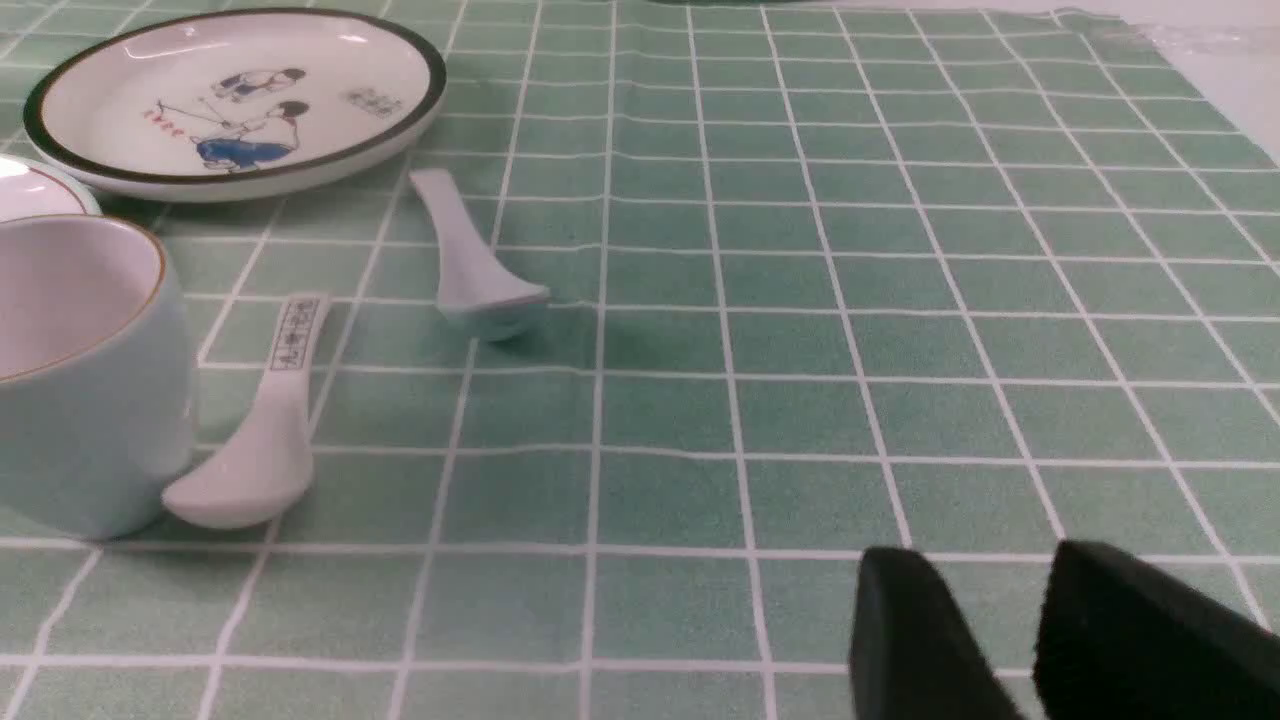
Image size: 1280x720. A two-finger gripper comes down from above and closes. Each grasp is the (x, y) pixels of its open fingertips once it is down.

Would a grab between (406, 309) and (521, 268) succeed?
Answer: Yes

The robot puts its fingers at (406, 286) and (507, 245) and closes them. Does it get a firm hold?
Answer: Yes

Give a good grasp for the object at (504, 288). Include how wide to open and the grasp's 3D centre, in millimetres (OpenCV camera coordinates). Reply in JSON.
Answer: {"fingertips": [[409, 268], [503, 241]], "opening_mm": 41, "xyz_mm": [-83, -50, 375]}

